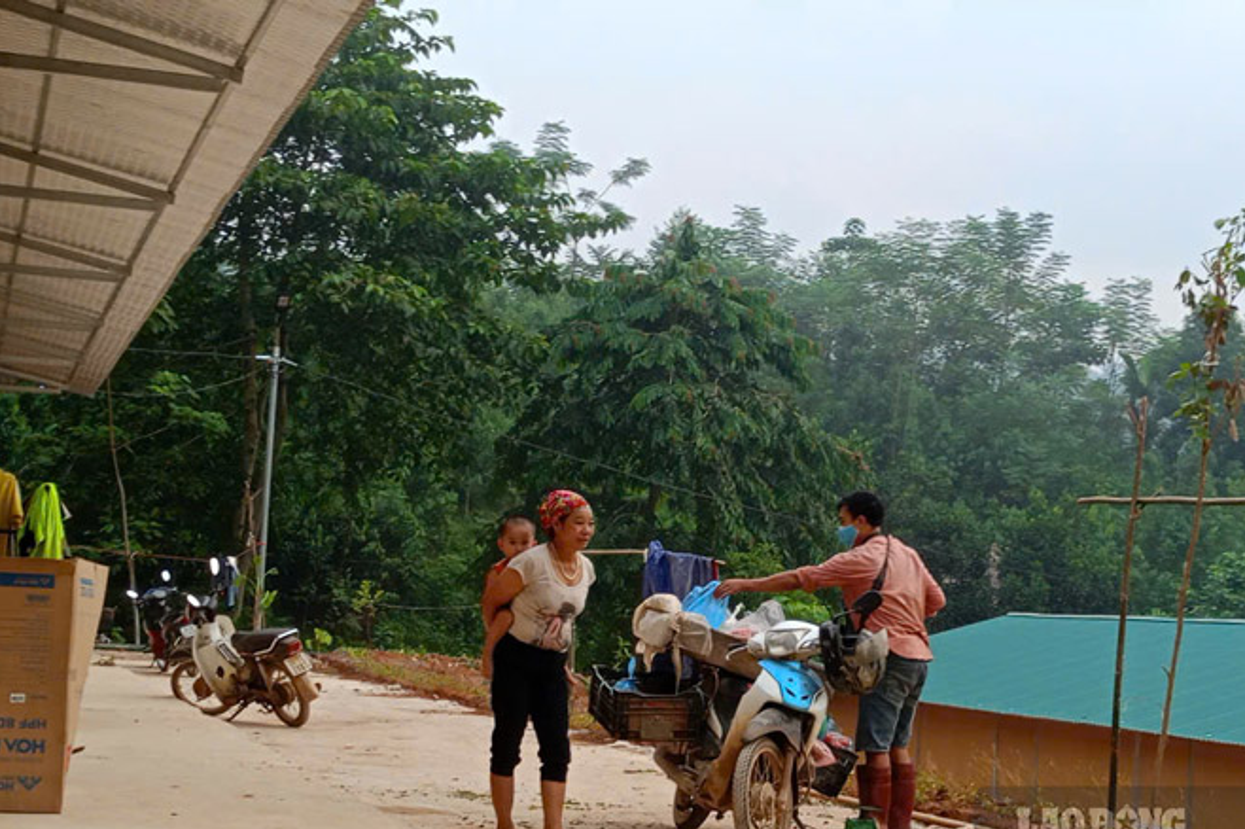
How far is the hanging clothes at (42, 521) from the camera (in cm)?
793.4
